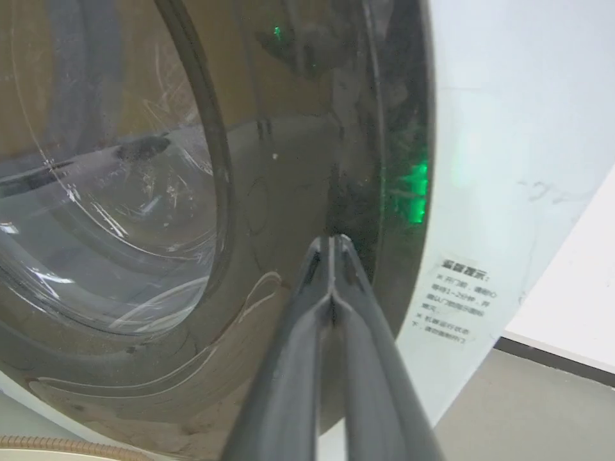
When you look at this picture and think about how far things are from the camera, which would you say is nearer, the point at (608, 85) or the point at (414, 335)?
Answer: The point at (608, 85) is closer to the camera.
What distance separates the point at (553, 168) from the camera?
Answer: Looks like 4.4 inches.
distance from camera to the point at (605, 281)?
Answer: Close to 24.0 inches.
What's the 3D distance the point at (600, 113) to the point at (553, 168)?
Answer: The distance is about 0.9 inches.
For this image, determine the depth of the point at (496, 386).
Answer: Maybe 27.5 inches.
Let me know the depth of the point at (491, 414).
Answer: Somewhere near 25.0 inches.
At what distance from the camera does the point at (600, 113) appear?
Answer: I'd estimate 3.9 inches.
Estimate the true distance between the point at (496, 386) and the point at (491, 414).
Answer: 3.4 inches
